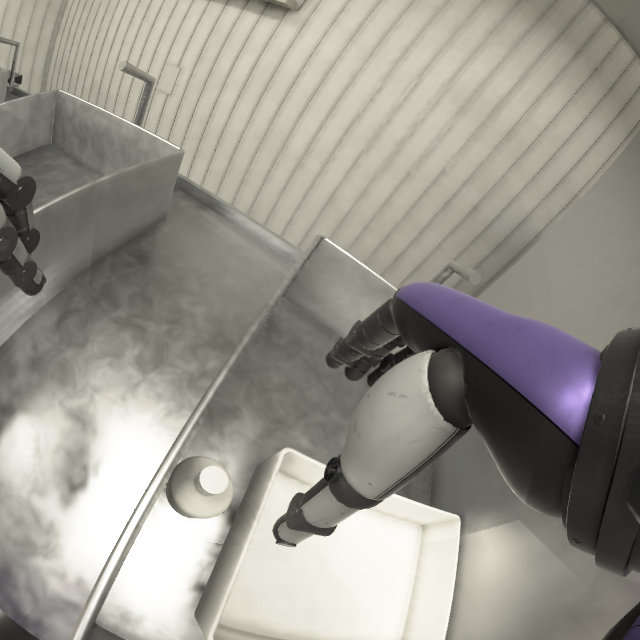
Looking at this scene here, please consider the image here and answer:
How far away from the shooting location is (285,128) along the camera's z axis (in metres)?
1.778

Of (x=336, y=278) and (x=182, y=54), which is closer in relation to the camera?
(x=336, y=278)

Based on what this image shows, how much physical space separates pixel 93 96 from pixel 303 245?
284.9 centimetres

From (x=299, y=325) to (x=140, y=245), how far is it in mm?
514

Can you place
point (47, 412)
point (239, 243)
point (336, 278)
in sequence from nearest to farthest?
point (47, 412), point (336, 278), point (239, 243)

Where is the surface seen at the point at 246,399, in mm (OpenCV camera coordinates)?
(-161, 174, 617)

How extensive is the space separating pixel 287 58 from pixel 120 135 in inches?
58.48

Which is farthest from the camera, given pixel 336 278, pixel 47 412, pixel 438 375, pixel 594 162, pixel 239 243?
pixel 594 162

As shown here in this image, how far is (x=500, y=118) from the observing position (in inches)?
52.32

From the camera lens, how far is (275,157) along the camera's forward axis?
1.923 m

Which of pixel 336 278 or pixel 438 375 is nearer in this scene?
pixel 438 375

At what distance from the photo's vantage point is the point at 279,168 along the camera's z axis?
1.983 meters

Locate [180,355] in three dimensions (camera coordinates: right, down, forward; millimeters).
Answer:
(-305, 78, 592)

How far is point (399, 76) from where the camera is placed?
1.368m

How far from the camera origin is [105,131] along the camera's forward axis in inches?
25.42

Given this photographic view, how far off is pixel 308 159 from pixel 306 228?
0.551 meters

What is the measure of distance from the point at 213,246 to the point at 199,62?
1975 mm

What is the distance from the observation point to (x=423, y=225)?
1.964 metres

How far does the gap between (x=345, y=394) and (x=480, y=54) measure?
2.094 meters

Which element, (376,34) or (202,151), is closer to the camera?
(376,34)

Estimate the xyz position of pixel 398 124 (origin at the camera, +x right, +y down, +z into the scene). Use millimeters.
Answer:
(510, -1269, 1578)

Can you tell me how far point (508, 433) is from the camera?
78 mm

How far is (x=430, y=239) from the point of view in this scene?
2012 mm
